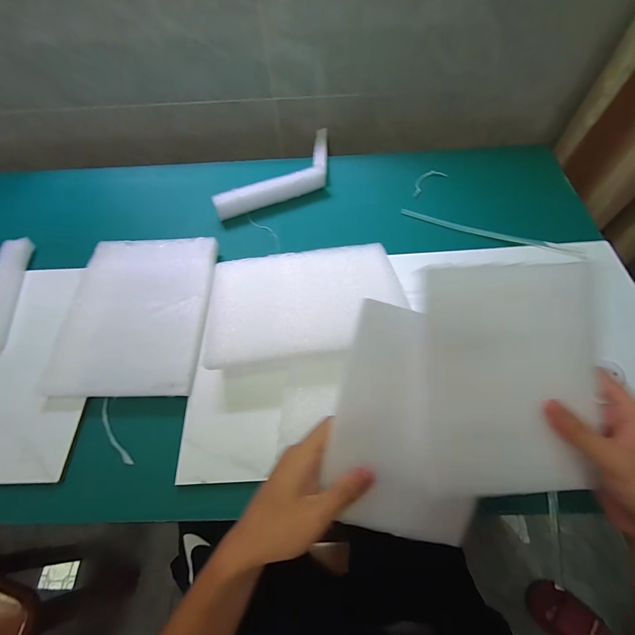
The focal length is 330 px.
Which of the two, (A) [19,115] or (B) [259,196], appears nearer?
(B) [259,196]

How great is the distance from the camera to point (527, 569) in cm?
89.8

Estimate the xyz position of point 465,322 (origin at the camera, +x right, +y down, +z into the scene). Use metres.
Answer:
(0.138, 0.005, 0.313)

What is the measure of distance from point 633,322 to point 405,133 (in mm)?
573

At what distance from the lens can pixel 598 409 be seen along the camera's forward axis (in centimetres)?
27.0

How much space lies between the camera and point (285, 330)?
386mm

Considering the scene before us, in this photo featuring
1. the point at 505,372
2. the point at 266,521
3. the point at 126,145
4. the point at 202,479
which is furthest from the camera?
the point at 126,145

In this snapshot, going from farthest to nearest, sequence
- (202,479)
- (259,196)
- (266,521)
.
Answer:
(259,196)
(202,479)
(266,521)

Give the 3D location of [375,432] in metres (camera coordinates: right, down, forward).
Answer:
(0.049, 0.098, 0.287)

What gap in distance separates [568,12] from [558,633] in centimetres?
129.6

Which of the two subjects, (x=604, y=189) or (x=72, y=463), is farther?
(x=604, y=189)

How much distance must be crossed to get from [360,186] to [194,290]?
35.7cm

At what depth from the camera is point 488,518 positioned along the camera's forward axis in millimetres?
977

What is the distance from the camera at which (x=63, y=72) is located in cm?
65.4

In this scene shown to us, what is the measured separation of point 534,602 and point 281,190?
116.8 cm

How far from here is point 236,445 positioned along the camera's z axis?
0.374m

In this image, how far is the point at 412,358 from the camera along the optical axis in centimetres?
28.3

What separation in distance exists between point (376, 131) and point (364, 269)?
48.4 centimetres

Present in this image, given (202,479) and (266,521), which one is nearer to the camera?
(266,521)

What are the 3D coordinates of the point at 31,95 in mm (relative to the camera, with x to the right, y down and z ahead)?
(-589, -457, 689)

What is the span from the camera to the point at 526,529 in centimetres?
91.7

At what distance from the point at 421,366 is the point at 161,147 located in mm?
818

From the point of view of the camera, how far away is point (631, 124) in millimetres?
602
